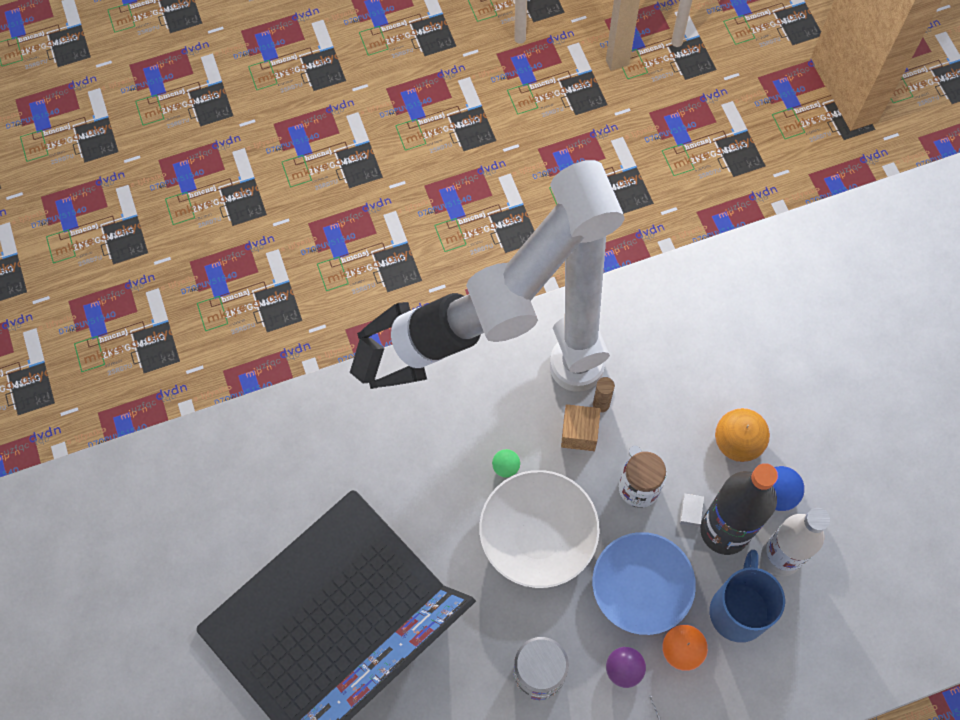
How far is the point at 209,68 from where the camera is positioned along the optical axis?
3005 millimetres

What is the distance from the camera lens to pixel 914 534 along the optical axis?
1.853 metres

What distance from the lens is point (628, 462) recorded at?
179.7cm

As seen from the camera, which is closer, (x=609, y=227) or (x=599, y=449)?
(x=609, y=227)

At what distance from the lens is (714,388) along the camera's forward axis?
1.941 meters

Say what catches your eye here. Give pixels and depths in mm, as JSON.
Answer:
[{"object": "bottle", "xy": [795, 542], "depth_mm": 1690}]

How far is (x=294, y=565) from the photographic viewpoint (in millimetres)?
1838

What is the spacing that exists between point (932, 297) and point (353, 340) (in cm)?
125.5

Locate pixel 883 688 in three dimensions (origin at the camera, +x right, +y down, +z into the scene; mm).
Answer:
(576, 469, 1774)

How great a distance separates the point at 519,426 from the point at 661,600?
1.111 feet

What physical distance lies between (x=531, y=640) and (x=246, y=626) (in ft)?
1.390

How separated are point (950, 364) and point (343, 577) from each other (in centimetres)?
99.7

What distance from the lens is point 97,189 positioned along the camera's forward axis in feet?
9.479

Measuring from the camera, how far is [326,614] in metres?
1.811

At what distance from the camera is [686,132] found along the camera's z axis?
2921 millimetres

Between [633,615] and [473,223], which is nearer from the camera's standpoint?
[633,615]

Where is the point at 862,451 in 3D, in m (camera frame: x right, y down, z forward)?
(0.585, 0.140, 1.901)

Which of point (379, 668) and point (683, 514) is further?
point (683, 514)
